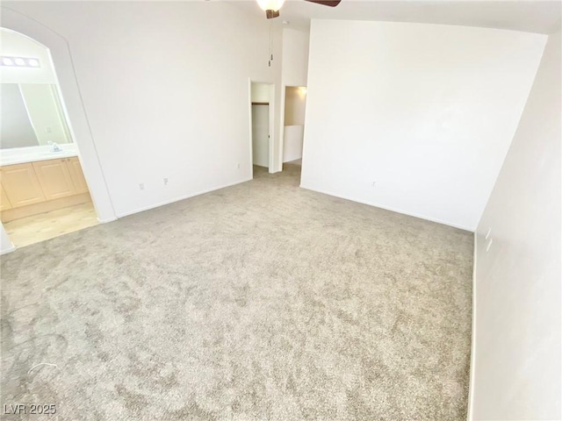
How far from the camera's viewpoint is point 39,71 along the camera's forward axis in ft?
12.9

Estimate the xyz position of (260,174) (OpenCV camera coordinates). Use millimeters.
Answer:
(-544, -961, 6383)

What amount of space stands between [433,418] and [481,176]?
11.3 feet

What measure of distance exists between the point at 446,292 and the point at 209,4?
17.6ft

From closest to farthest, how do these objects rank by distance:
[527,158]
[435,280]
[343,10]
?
[527,158] < [435,280] < [343,10]

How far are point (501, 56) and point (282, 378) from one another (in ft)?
14.7

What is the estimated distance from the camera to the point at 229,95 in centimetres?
483

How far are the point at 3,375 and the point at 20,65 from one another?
14.9 feet

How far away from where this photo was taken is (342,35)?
13.5ft

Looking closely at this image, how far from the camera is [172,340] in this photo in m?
1.92

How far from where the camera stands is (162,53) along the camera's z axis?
12.1ft

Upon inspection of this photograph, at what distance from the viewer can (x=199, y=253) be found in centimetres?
303

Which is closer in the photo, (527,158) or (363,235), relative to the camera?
(527,158)

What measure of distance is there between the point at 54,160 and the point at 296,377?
4.77 m

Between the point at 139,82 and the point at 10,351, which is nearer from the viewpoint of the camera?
the point at 10,351

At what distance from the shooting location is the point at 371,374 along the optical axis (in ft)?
5.64

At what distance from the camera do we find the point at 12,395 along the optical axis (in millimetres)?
1546

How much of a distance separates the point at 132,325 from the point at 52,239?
228cm

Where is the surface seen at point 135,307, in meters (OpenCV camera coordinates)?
(-1.33, 0.89, 2.22)

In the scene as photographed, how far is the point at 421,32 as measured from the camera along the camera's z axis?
3.49 metres

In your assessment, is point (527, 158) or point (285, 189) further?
point (285, 189)

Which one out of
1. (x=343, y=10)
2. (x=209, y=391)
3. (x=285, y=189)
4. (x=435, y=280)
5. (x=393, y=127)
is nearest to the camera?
(x=209, y=391)

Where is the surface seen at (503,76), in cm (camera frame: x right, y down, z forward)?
(291, -175, 316)
